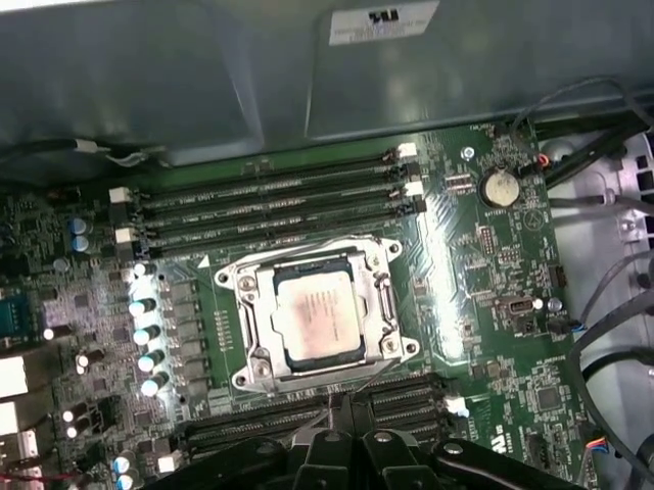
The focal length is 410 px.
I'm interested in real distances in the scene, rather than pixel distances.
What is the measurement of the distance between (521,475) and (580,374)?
169 millimetres

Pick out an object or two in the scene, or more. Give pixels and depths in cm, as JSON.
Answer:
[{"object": "motherboard", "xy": [491, 296], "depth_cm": 23.2}, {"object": "cpu", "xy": [318, 320], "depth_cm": 21.5}]

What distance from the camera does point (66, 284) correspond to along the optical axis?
0.702 ft

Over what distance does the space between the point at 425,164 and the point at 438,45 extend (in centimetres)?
9.9

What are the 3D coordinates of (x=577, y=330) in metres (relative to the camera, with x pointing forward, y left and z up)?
(0.214, -0.134, -0.043)

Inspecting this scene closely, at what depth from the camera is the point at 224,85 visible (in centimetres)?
14.2

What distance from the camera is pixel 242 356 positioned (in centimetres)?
22.0

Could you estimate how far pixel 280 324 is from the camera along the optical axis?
0.707ft

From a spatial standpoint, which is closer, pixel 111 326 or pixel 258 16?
pixel 258 16

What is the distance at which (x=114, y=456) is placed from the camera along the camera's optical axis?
0.699 ft

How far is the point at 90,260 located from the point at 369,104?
16.5 cm

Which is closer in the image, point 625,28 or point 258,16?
point 258,16

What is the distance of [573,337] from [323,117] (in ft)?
0.630

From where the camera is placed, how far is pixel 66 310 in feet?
0.700

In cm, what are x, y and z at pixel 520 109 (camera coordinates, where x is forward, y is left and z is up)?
(22.8, -11.0, 8.0)

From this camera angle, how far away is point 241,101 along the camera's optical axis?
0.518 feet

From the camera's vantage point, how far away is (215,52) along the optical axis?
12.0 cm

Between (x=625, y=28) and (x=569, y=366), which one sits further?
(x=569, y=366)
